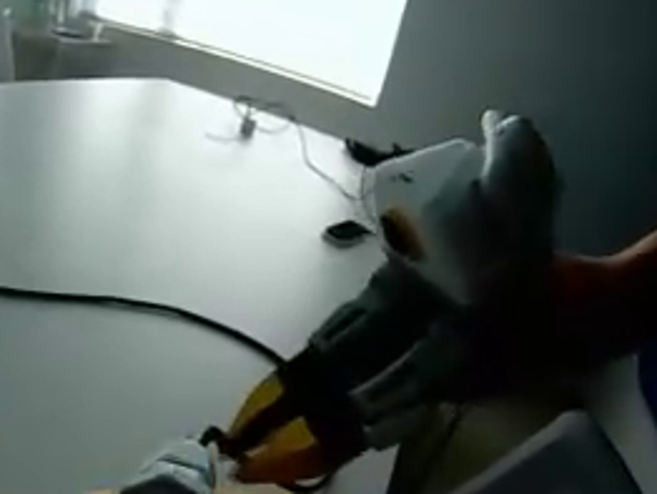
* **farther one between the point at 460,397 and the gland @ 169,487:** The point at 460,397
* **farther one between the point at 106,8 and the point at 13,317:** The point at 106,8
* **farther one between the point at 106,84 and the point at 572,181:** The point at 572,181
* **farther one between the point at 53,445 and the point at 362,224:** The point at 362,224
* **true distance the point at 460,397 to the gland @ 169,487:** 16 cm
